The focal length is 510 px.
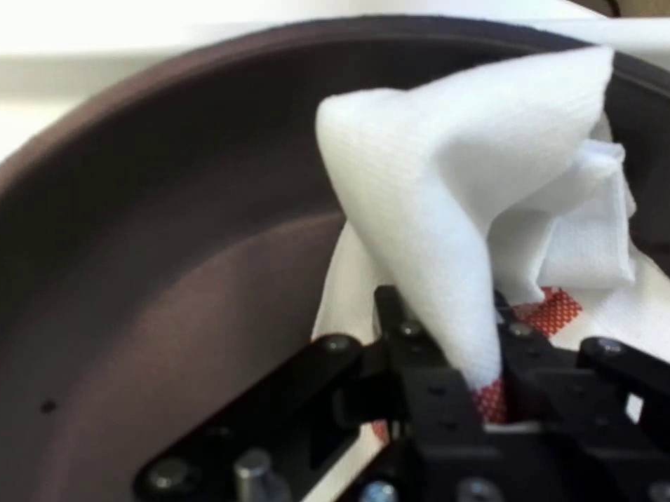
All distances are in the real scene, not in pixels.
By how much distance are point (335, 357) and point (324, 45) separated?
8.2cm

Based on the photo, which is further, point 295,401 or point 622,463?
point 295,401

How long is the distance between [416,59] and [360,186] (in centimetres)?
4.6

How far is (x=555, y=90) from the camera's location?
0.379 ft

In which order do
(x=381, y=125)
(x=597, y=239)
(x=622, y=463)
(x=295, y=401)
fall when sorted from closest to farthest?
(x=622, y=463), (x=295, y=401), (x=381, y=125), (x=597, y=239)

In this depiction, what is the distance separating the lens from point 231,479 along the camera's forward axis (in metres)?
0.082

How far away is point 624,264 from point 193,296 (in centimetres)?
14.8

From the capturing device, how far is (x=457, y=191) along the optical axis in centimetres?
12.1

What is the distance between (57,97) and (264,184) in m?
0.091

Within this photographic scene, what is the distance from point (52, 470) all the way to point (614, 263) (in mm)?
201

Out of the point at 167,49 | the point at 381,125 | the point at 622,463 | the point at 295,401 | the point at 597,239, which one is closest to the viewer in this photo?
the point at 622,463

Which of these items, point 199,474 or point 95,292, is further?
point 95,292

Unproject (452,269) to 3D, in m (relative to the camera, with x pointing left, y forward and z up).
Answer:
(-0.027, 0.119, -0.004)

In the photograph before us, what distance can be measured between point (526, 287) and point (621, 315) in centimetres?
3.9

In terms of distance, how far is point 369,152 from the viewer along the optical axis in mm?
120

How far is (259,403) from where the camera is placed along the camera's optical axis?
0.324 feet

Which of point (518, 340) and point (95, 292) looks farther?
point (95, 292)

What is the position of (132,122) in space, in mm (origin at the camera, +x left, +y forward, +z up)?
(56, 144, 36)

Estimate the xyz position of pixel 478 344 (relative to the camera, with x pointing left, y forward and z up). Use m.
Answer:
(-0.033, 0.117, -0.021)

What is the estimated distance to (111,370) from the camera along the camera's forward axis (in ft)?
0.616

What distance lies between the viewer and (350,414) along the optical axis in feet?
0.393

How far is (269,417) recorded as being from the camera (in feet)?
0.311

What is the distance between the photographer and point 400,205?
0.117m
